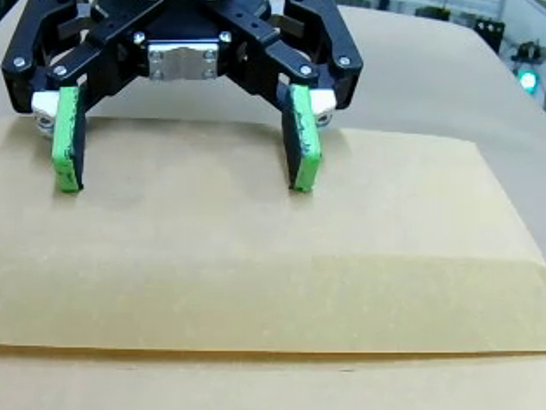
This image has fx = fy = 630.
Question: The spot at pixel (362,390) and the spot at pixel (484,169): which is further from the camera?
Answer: the spot at pixel (484,169)

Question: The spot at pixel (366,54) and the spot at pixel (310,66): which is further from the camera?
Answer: the spot at pixel (366,54)

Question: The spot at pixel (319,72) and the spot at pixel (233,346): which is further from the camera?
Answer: the spot at pixel (319,72)

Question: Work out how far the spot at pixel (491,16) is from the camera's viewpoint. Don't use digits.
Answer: sixty-four inches

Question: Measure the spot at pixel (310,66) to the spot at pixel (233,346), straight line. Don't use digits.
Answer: five inches

